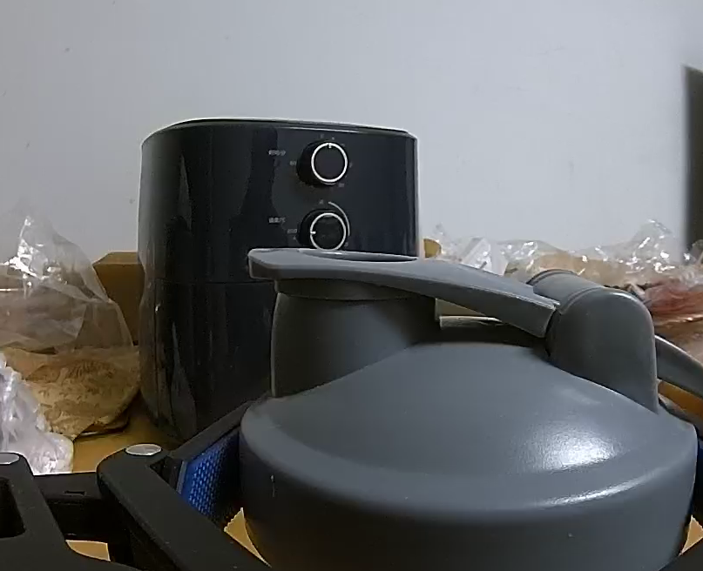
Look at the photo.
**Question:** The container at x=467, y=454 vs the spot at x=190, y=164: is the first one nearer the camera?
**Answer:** Yes

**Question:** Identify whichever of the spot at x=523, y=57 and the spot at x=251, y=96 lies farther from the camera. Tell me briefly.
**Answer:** The spot at x=523, y=57 is further away.

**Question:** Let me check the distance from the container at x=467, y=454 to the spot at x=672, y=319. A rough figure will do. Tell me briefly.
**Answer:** Around 548 millimeters.

